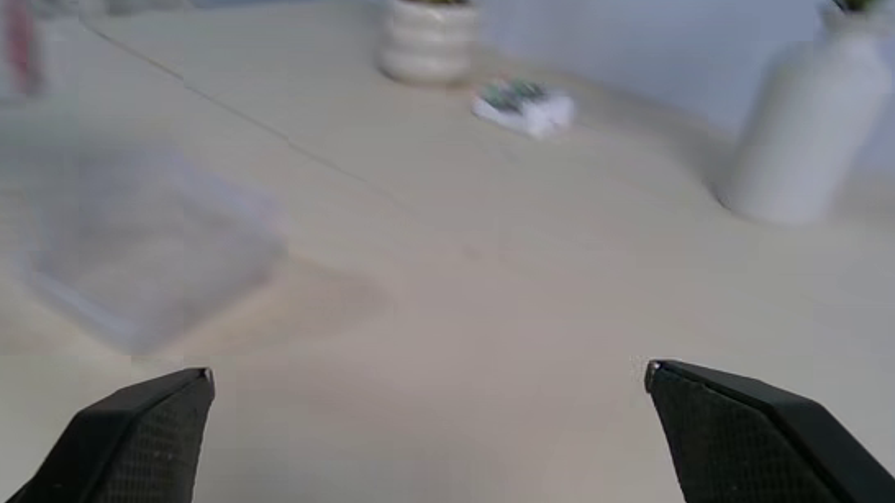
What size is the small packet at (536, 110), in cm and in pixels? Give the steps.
Real span ≈ 9.3 cm
Edges: (479, 91), (571, 122)
Span in the image = sqrt((571 - 479)^2 + (122 - 91)^2) = 97 px
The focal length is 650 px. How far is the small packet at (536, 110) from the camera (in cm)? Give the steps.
Distance from the camera = focal length * real span / span in the image = 650 * 9.3 / 97 = 62.3 cm
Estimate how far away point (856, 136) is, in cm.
44.9
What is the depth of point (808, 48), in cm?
44.3
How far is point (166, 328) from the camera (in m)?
0.34
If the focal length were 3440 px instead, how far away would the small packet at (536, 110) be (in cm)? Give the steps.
Distance from the camera = focal length * real span / span in the image = 3440 * 9.3 / 97 = 329.8 cm
